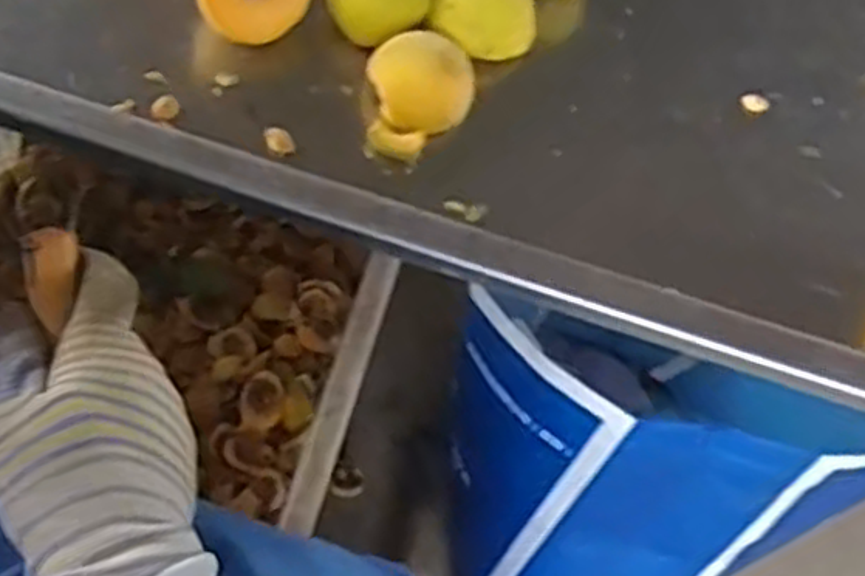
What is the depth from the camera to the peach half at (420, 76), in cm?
57.2
